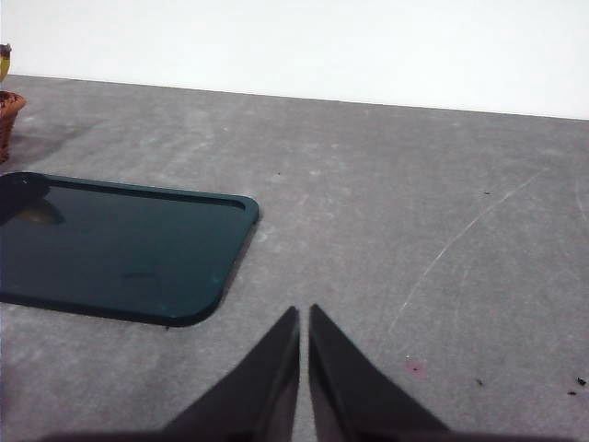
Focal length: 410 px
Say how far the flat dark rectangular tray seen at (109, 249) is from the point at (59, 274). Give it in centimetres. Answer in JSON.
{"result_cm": 4.1}
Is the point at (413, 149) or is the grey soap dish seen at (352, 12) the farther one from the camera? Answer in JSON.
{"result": null}
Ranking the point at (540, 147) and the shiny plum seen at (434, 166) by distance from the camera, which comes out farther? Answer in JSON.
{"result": null}
